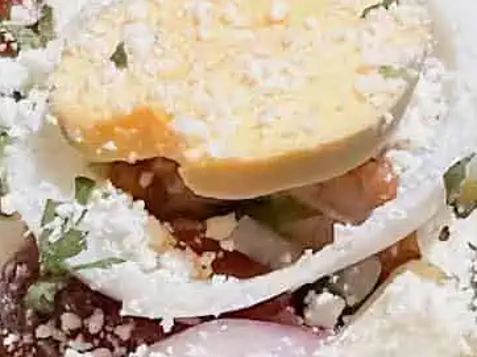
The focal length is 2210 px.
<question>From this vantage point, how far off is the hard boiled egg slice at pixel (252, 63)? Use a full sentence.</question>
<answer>Along the camera's viewing axis, the hard boiled egg slice at pixel (252, 63) is 8.2 in out.</answer>
